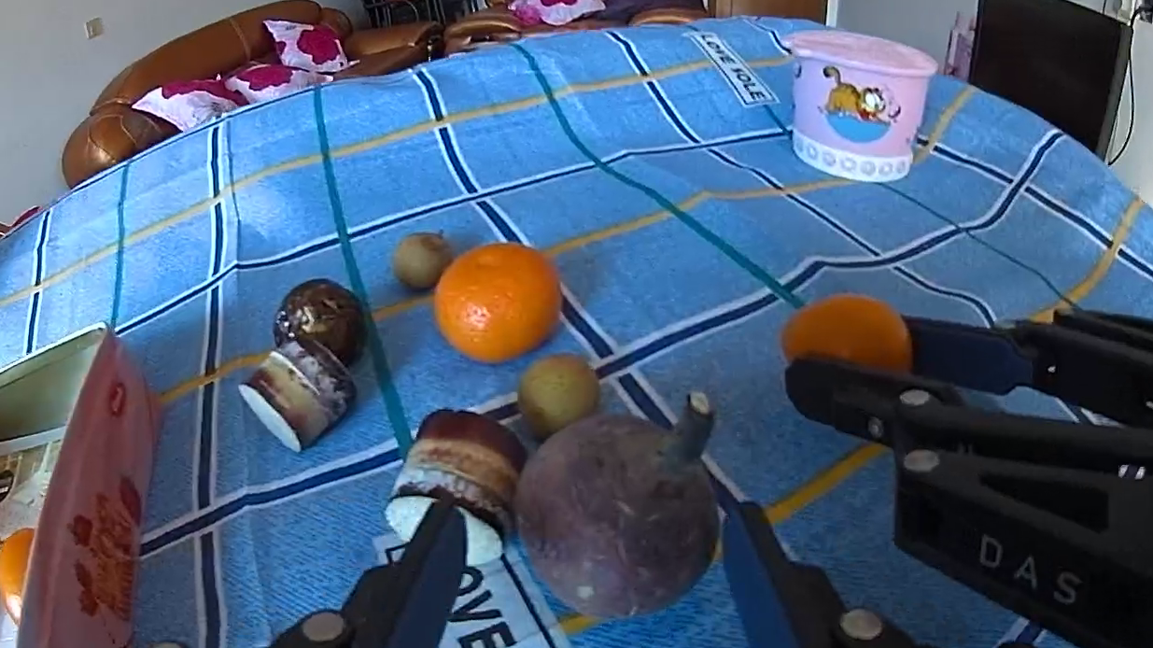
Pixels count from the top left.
How broad is the round purple-brown fruit @ (x=618, y=516)?
4.4 centimeters

Can you tell me whether the dark round fruit @ (x=317, y=310) or the round purple-brown fruit @ (x=618, y=516) is closer to the camera?
The round purple-brown fruit

How far does the blue checked cloth @ (x=182, y=246) lie from the point of view of this shot?
27.8 centimeters

